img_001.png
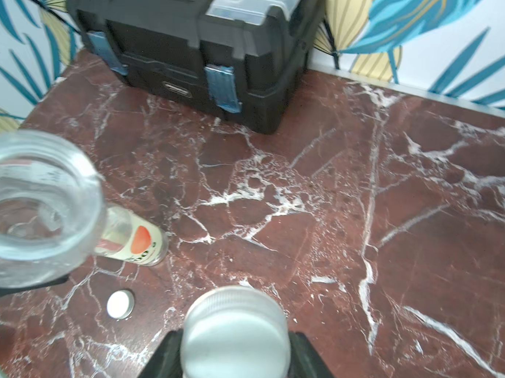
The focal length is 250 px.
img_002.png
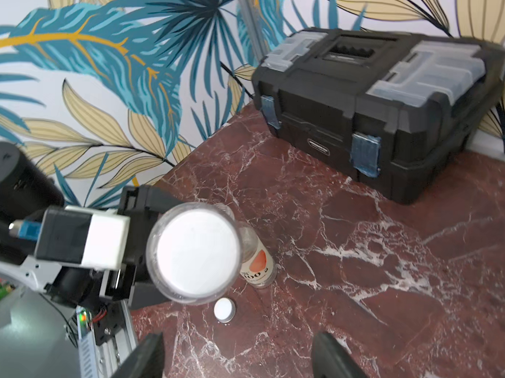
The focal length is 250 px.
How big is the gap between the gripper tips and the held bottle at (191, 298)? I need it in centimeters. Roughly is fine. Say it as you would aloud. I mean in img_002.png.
Three centimetres.

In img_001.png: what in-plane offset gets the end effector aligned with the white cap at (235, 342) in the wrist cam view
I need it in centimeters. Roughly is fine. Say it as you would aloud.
Left zero centimetres, up one centimetre.

